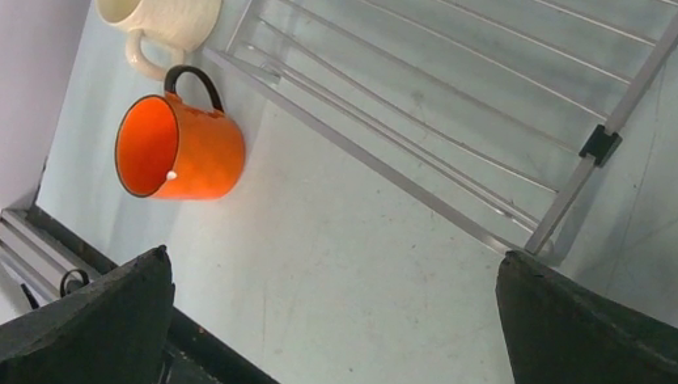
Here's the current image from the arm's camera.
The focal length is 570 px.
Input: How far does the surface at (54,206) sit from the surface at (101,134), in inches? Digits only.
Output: 5.1
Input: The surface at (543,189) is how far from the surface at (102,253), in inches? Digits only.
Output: 19.9
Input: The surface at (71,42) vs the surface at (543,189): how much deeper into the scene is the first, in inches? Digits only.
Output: 16.3
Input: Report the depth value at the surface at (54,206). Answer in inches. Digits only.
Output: 28.6
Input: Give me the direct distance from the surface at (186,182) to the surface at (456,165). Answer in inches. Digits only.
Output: 9.1
